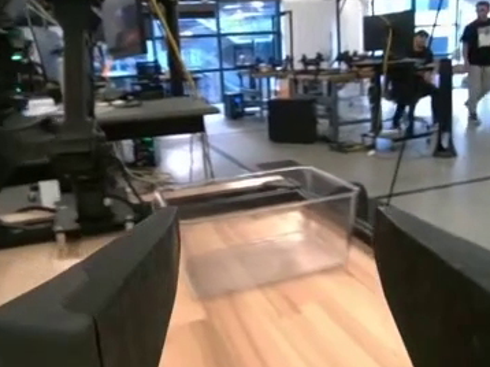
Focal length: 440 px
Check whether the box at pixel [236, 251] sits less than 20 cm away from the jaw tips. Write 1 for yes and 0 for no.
0

